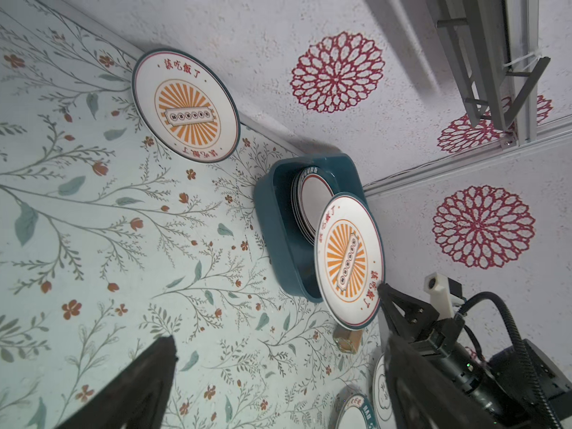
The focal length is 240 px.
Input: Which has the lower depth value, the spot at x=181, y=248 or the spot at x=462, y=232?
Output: the spot at x=181, y=248
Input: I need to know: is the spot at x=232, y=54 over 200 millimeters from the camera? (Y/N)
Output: Y
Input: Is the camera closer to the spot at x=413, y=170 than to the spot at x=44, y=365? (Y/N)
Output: N
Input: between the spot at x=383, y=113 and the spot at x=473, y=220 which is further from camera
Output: the spot at x=473, y=220
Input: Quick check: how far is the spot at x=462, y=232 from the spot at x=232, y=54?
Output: approx. 711 millimeters
